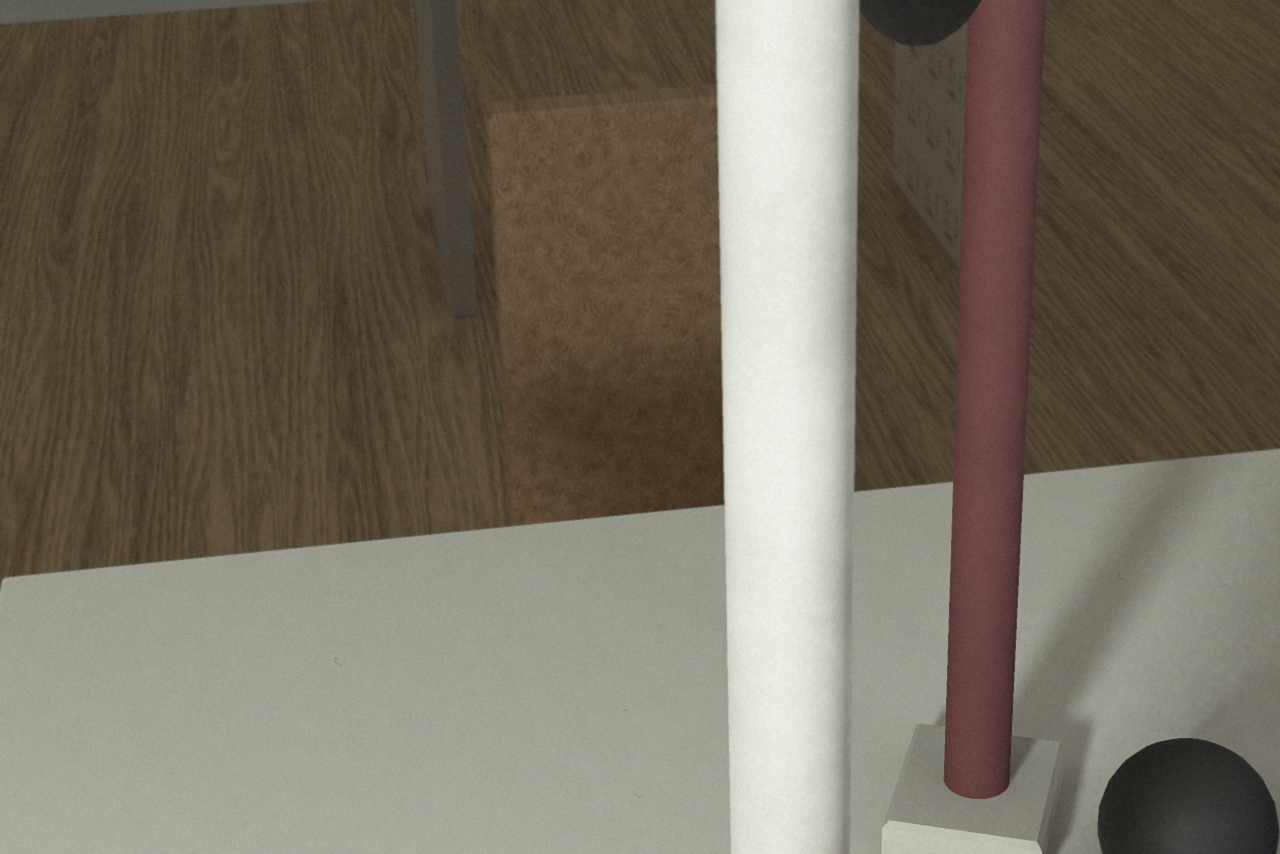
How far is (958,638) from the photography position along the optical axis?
2.480 ft

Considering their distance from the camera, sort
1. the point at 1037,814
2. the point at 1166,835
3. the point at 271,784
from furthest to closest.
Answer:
the point at 271,784 → the point at 1037,814 → the point at 1166,835

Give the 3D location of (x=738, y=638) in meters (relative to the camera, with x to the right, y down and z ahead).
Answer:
(0.019, 0.041, 0.444)

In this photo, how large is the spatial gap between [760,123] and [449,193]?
9.485 ft

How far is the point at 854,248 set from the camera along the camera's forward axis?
16.19 inches

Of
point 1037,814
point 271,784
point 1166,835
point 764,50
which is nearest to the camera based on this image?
point 764,50

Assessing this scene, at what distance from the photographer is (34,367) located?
3236 mm

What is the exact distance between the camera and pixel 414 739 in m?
0.849

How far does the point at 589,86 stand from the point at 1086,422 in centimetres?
161.5

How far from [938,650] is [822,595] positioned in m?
0.468

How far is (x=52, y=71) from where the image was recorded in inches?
176.99

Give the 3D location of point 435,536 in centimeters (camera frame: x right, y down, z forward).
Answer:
(-8.8, 4.7, 98.8)

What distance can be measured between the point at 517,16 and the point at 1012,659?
13.442ft

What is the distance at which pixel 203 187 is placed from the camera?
12.714 feet

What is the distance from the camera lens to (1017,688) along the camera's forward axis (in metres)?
0.867

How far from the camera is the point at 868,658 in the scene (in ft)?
2.916

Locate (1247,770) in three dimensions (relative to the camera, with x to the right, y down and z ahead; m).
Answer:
(0.192, 0.108, 0.727)

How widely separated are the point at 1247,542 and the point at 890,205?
2770 millimetres

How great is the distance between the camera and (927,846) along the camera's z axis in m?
0.768

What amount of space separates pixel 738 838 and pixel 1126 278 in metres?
3.028

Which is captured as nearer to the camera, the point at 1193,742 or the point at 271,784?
the point at 1193,742

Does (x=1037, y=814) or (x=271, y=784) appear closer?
(x=1037, y=814)
